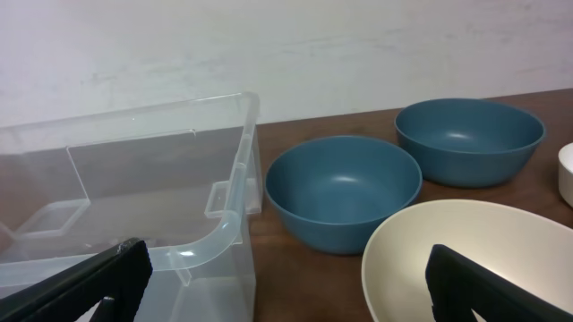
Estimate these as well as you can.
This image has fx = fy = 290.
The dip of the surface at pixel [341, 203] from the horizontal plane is 1 degree.
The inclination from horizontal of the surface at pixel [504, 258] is 67 degrees.
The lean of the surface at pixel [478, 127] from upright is 22 degrees.
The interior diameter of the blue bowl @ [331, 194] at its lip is 157 mm.
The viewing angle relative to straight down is 59 degrees.
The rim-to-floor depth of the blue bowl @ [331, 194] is 62 mm.
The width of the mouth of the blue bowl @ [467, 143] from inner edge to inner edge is 156 mm.
